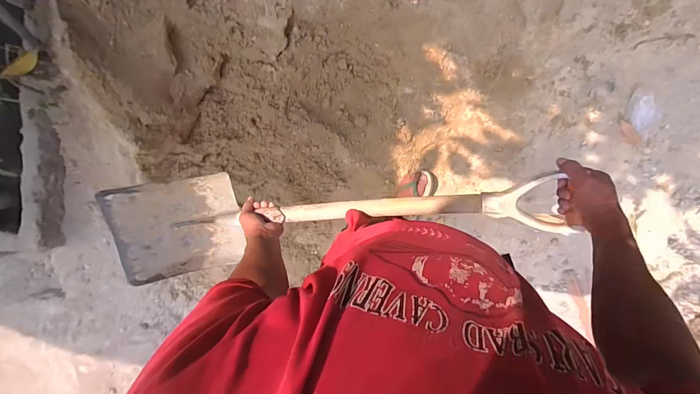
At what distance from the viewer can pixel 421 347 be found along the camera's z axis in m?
0.264

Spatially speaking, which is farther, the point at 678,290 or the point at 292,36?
the point at 678,290

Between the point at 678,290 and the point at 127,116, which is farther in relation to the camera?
the point at 678,290

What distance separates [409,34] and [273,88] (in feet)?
1.704

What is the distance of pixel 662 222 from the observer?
53.38 inches

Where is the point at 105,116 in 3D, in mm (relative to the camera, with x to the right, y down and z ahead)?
(-770, -254, 1087)

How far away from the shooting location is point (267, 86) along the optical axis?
122.2cm

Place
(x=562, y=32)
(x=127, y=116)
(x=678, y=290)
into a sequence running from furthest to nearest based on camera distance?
(x=678, y=290) > (x=562, y=32) > (x=127, y=116)

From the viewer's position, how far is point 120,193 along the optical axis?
78.6 cm

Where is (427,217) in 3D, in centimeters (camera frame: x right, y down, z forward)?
(32.0, 8.6, 143.1)

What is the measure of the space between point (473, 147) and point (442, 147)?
0.392 feet

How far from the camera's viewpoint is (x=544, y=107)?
4.332 ft

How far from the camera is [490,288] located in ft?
1.257

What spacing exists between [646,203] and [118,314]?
2356 mm

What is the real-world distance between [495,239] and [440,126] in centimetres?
53.1

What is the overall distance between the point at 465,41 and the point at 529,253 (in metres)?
0.891

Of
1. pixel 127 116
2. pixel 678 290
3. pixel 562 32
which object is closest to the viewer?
pixel 127 116

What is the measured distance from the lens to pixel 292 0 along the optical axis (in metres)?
1.115

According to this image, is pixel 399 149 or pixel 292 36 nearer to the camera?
pixel 292 36

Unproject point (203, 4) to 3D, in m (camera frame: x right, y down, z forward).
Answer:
(-0.449, -0.592, 1.061)

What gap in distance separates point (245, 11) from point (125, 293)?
52.99 inches

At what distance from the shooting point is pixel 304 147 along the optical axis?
1.325 m

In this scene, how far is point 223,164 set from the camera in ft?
4.377
